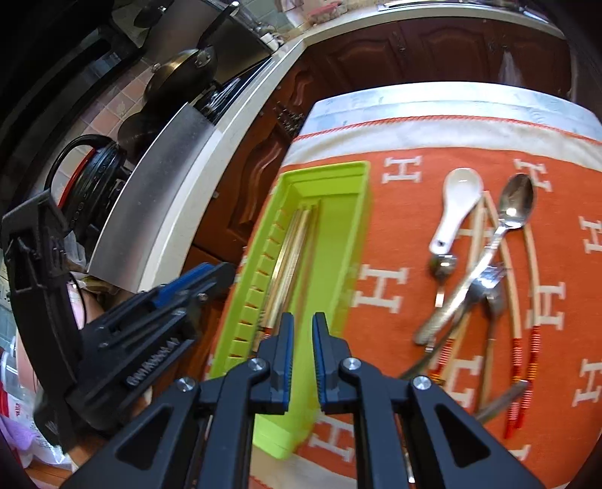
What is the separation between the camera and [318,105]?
1.366ft

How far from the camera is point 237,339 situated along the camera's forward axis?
9.37 inches

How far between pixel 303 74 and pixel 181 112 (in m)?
0.476

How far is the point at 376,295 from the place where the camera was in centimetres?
20.7

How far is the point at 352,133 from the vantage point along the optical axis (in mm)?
312

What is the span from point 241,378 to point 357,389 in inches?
1.58

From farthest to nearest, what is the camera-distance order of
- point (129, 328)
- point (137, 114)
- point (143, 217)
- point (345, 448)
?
point (137, 114) → point (143, 217) → point (345, 448) → point (129, 328)

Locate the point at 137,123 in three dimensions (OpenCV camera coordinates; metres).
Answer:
(-0.610, -0.506, 0.580)

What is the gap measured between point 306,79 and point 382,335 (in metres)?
0.772

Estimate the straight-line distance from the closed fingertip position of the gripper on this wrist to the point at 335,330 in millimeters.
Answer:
67

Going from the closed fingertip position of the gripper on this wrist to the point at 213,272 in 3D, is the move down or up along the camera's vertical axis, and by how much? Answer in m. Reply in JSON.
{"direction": "up", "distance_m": 0.027}

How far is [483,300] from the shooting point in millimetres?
150

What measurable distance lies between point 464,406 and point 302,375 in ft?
0.519

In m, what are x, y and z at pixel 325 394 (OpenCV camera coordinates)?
(0.008, 0.047, 0.070)

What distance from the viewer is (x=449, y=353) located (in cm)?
14.8

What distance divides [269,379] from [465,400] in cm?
16.8

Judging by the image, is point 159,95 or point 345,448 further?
point 159,95

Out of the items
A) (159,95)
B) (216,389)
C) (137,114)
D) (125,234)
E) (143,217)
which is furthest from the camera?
(137,114)

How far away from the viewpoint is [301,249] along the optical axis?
0.269 metres

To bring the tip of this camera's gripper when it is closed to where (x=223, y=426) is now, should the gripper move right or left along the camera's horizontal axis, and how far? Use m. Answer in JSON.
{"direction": "left", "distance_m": 0.023}

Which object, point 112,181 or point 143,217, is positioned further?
point 112,181

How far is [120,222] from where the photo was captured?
258 millimetres

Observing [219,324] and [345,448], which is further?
[219,324]

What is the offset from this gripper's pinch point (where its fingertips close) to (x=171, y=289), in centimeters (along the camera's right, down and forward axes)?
(-9.9, -1.4, 2.4)

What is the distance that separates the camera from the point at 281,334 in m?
0.100

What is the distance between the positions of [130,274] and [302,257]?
0.843ft

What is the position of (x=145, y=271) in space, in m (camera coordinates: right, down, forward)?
(-0.234, 0.018, 0.289)
